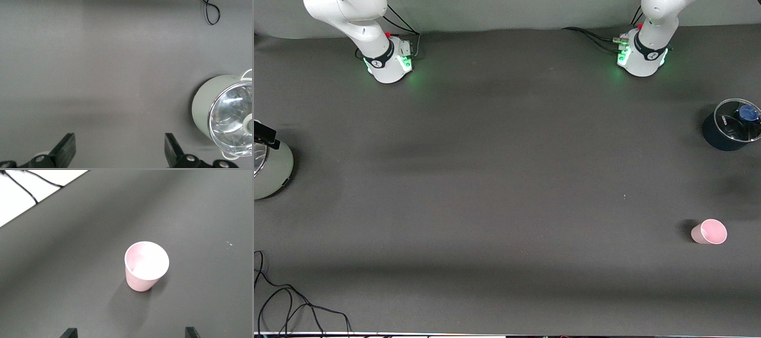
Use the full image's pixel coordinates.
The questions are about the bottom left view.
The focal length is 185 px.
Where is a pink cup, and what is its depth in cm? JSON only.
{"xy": [147, 267], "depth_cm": 37.1}
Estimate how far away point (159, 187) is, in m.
0.53
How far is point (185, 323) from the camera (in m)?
0.36
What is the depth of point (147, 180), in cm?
53.7
